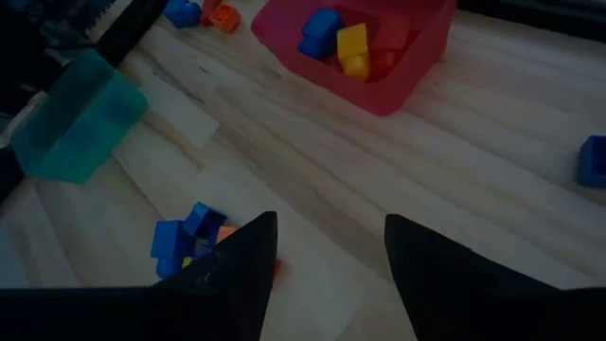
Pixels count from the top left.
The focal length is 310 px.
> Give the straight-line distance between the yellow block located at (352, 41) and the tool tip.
About 26.4 centimetres.
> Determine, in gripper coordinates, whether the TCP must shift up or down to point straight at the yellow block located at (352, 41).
Up.
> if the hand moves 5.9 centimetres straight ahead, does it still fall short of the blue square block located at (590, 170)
Yes.
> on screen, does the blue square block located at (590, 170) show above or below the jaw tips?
Above.
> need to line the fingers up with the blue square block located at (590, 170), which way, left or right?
Right.
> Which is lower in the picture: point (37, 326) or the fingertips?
Point (37, 326).
